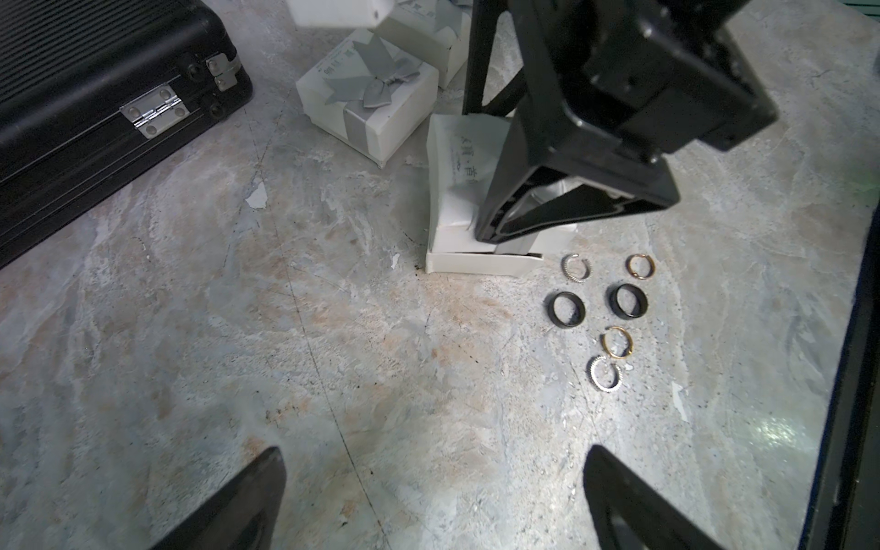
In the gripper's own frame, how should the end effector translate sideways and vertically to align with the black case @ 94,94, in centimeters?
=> 19.9 cm left; 9.8 cm up
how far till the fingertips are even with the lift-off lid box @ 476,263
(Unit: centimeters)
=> 11.7 cm
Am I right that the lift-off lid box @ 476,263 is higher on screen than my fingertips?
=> yes
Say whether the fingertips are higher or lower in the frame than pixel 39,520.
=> higher
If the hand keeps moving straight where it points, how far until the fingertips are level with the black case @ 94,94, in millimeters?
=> 146 mm
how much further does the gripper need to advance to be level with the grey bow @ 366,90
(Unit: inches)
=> 7.2 in
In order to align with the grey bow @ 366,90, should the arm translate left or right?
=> left
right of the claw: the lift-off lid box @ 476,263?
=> yes
